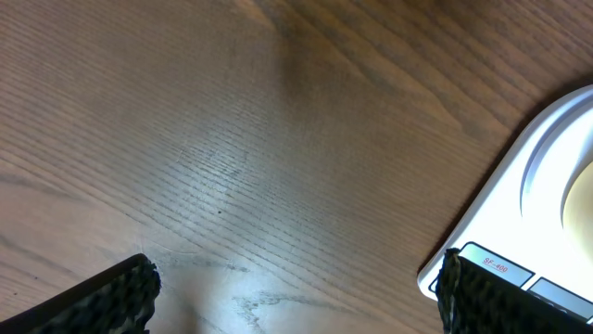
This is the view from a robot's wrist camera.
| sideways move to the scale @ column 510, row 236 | Right: 163 mm |
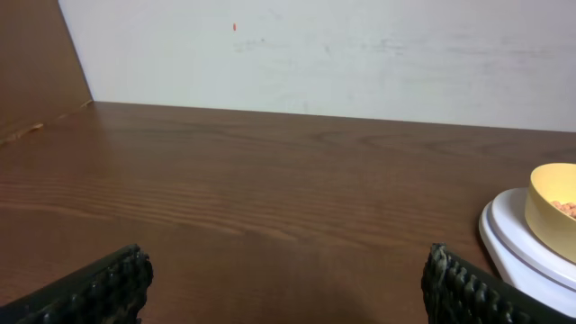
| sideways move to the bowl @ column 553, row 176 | Right: 273 mm |
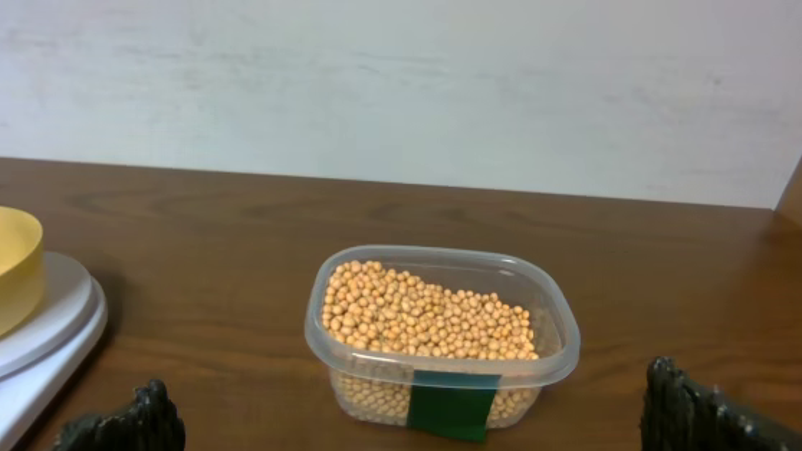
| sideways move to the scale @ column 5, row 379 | Left: 229 mm |
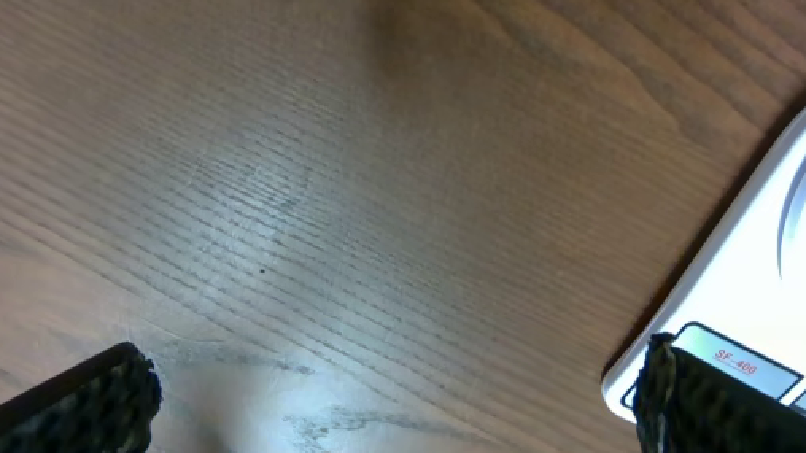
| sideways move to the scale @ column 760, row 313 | Right: 164 mm |
